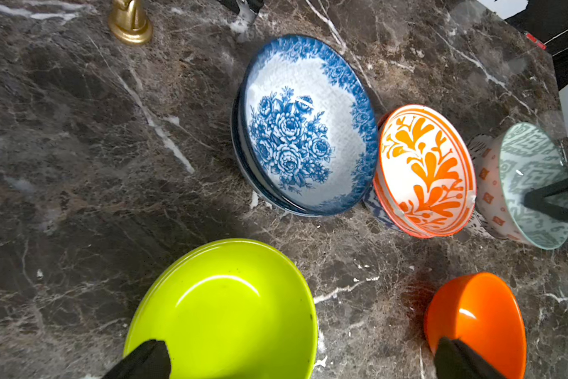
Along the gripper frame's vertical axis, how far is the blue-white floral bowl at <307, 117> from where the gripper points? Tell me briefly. 0.034 m up.
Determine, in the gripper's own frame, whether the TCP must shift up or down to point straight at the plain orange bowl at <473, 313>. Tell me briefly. The gripper should go down.
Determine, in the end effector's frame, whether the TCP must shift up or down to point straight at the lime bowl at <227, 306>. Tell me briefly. Shift down.
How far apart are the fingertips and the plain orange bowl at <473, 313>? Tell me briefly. Around 0.298 m, I'd say.
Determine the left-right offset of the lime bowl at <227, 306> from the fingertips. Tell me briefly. Approximately 0.054 m to the left.
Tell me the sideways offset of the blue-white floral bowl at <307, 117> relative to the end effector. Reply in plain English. 0.005 m to the right to line up with the blue-white floral bowl at <307, 117>.
